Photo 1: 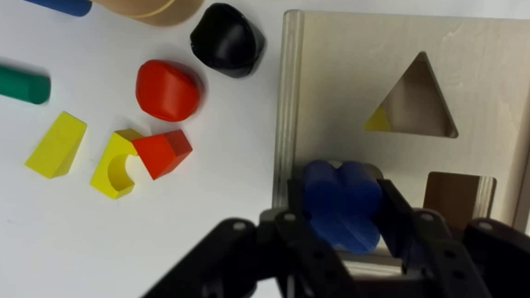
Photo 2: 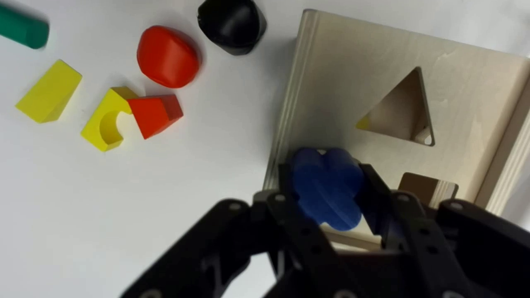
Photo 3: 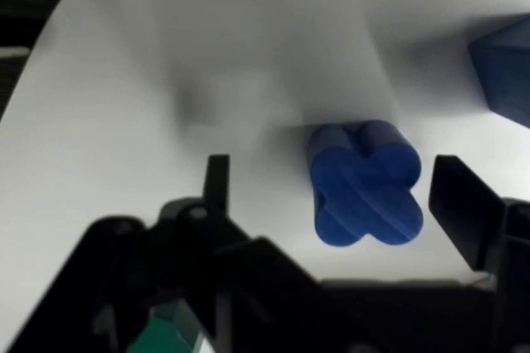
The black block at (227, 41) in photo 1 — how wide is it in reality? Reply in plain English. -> Around 0.056 m across.
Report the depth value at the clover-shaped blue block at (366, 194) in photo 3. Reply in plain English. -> The camera is 0.159 m from the clover-shaped blue block at (366, 194) in photo 3.
